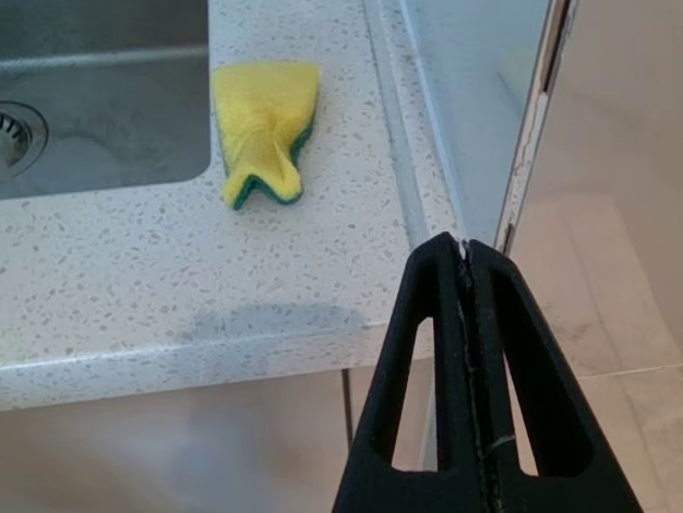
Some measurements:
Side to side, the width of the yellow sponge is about 4.8 cm.
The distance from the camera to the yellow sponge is 38.5 cm.
